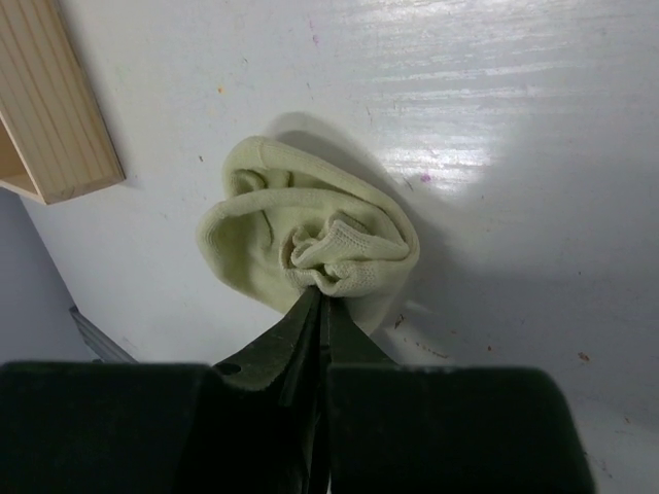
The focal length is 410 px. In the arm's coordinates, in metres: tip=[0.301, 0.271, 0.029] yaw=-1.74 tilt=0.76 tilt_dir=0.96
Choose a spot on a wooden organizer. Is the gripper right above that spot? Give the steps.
Wooden organizer: pixel (58, 156)
Where the gripper would land: (354, 272)
Gap right in the picture ≈ -0.196 m
Gap up in the picture ≈ 0.012 m
Picture right, in the arm's axes = (cos(yaw), sin(yaw)) = (cos(-1.74), sin(-1.74)) = (-0.168, -0.986)
Picture up, in the arm's axes = (-sin(yaw), cos(yaw)) = (0.986, -0.168)
Move = gap right × picture right + gap up × picture up = -0.196 × (-0.168, -0.986) + 0.012 × (0.986, -0.168) = (0.045, 0.191) m
Target = tip + move = (0.301, 0.271) + (0.045, 0.191) = (0.346, 0.462) m
Length of the move = √(0.045² + 0.191²) = 0.196 m
Lined up (within 0.02 m)? 0.196 ≥ 0.02, so no
